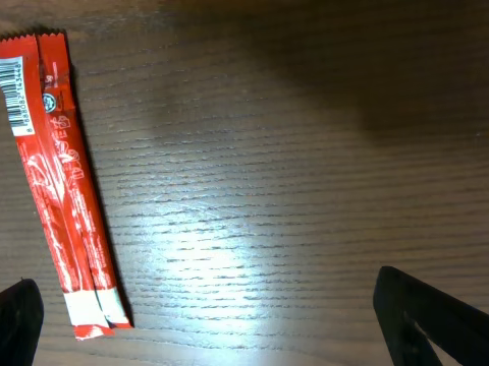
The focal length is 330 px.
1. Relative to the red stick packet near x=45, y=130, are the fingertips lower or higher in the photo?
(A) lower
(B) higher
(A)
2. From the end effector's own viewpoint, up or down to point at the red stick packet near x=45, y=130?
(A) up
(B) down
(A)
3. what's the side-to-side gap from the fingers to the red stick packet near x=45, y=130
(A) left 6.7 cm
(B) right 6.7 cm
(A)
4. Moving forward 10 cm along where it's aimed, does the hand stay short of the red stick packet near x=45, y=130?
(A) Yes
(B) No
(B)
